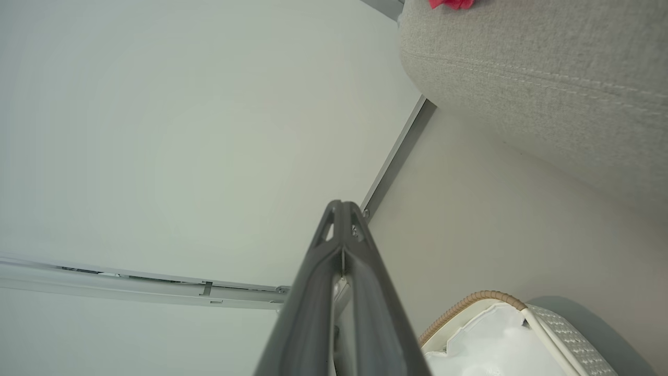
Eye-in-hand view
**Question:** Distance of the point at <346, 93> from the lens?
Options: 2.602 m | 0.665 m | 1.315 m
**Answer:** 0.665 m

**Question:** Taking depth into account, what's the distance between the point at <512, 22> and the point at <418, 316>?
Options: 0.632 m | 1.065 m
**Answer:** 0.632 m

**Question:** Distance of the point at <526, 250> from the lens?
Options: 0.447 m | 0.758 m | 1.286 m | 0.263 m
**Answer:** 0.447 m

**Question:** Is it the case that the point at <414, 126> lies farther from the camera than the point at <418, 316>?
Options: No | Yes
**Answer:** Yes

